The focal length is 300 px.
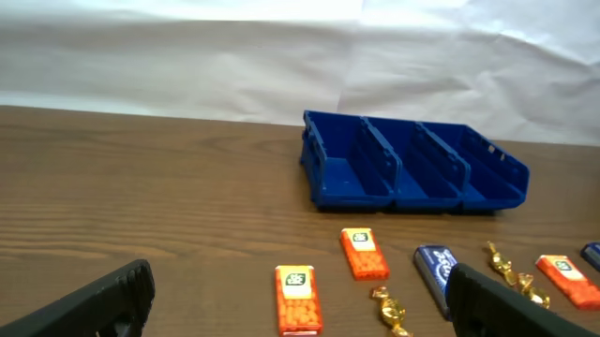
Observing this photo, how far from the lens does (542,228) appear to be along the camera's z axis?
44.0cm

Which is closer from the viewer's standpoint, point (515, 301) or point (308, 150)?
point (515, 301)

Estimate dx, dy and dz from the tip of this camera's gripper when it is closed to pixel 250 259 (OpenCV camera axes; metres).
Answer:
(-0.045, 0.059, 0.222)

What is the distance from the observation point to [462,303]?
0.082m

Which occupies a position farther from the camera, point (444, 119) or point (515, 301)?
point (444, 119)

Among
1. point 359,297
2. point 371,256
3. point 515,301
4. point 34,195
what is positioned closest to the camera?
point 515,301

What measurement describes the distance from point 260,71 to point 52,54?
0.352 meters

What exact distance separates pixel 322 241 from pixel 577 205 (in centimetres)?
47.5

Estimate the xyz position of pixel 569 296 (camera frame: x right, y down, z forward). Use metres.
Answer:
(0.298, 0.137, 0.326)

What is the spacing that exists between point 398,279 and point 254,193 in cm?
21.0

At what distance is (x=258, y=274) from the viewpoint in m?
0.304

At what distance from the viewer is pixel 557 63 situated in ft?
2.118

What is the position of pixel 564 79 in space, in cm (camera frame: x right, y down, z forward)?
(60.4, -20.2, 67.1)

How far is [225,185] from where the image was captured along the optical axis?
1.398ft

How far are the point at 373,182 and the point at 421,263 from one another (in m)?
0.130

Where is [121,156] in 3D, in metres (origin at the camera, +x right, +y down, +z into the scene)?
(-0.257, -0.019, 0.451)

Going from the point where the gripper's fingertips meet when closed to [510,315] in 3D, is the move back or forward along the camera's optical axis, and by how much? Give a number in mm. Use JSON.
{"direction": "back", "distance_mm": 32}

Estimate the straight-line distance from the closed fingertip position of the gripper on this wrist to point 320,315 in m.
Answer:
0.190

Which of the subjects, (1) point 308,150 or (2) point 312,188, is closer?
(2) point 312,188

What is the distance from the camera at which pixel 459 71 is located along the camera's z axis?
0.622 meters

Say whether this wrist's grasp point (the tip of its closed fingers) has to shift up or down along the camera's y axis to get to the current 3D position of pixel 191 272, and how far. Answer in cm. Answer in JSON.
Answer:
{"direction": "down", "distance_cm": 6.5}

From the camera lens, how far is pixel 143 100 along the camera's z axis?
0.571 m

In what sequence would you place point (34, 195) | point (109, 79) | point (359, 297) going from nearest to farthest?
1. point (359, 297)
2. point (34, 195)
3. point (109, 79)

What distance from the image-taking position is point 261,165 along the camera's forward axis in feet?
1.590

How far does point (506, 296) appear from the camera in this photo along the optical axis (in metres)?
0.070

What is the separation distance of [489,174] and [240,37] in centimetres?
46.9

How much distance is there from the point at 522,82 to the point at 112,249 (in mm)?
817
